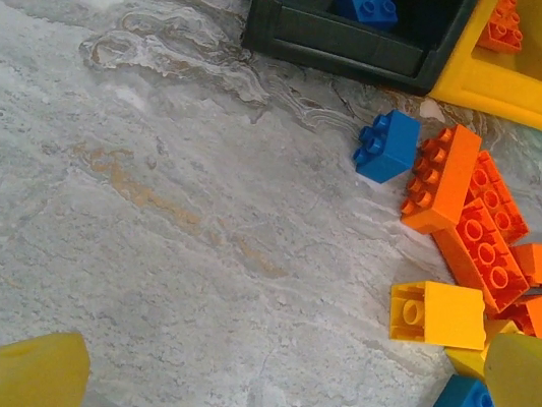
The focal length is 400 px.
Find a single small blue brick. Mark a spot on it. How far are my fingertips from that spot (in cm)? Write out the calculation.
Where the fingertips would meet: pixel (286, 356), depth ≈ 9.3 cm
Single small blue brick: pixel (387, 144), depth ≈ 22.3 cm
Forward = object depth − fingertip depth = 22.3 − 9.3 = 13.0 cm
Right of the fingertips ≈ 5.9 cm
Down from the fingertips ≈ -6.9 cm
Straight-line distance = √(forward² + right² + down²) = √(13.0² + 5.9² + (-6.9)²) = 15.9 cm
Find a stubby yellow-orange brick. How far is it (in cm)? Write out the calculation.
Pixel: (438, 314)
Opposite edges: (434, 344), (443, 283)
Size in the image = √((443 − 434)² + (344 − 283)²) = 62 px
Actual size ≈ 3.1 cm
Depth = focal length × actual size / size in the image = 400 × 3.1 / 62 = 20.0 cm
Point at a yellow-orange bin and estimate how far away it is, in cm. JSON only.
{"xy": [504, 104], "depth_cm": 26.0}
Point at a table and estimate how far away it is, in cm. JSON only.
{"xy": [154, 216], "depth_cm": 20.1}
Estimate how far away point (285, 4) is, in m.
0.206
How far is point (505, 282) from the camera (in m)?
0.239
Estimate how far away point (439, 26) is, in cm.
23.1
